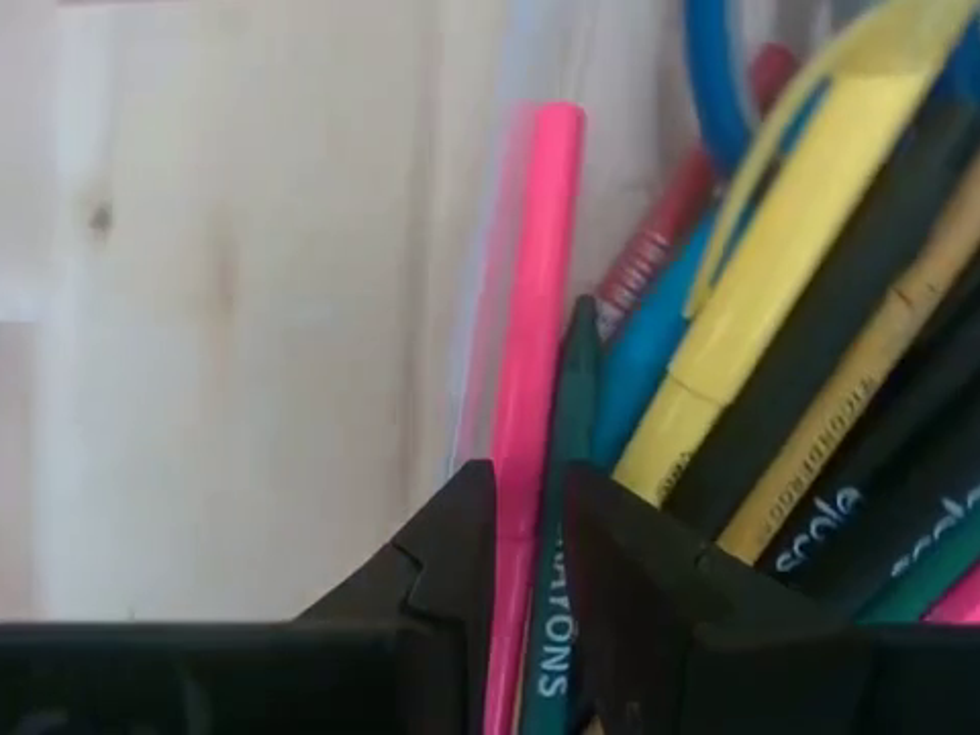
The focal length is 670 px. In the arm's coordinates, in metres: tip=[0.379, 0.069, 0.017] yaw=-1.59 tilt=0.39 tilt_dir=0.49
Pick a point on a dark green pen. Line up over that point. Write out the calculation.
Dark green pen: at (564, 552)
Going straight down, the gripper lands at: (532, 479)
Offset right in the image ≈ 0.006 m
Offset up in the image ≈ -0.008 m
Image right, in the arm's axes = (cos(yaw), sin(yaw)) = (cos(-1.59), sin(-1.59)) = (-0.019, -1.000)
Image up, in the arm's axes = (-sin(yaw), cos(yaw)) = (1.000, -0.019)
Move = offset right · image right + offset up · image up = 0.006 · (-0.019, -1.000) + (-0.008) · (1.000, -0.019) = (-0.008, -0.006) m
Target = tip + move = (0.379, 0.069) + (-0.008, -0.006) = (0.371, 0.063) m
Length of the move = √((-0.008)² + (-0.006)²) = 0.010 m
Lined up already (within 0.02 m)? 0.010 < 0.02, so yes
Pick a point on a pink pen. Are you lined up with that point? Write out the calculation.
Pink pen: at (527, 307)
Going straight down, the gripper lands at: (532, 479)
Offset right in the image ≈ -0.002 m
Offset up in the image ≈ 0.031 m
Image right, in the arm's axes = (cos(yaw), sin(yaw)) = (cos(-1.59), sin(-1.59)) = (-0.019, -1.000)
Image up, in the arm's axes = (-sin(yaw), cos(yaw)) = (1.000, -0.019)
Move = offset right · image right + offset up · image up = -0.002 · (-0.019, -1.000) + 0.031 · (1.000, -0.019) = (0.031, 0.001) m
Target = tip + move = (0.379, 0.069) + (0.031, 0.001) = (0.410, 0.070) m
Length of the move = √(0.031² + 0.001²) = 0.031 m
Lined up (within 0.02 m)? 0.031 ≥ 0.02, so no
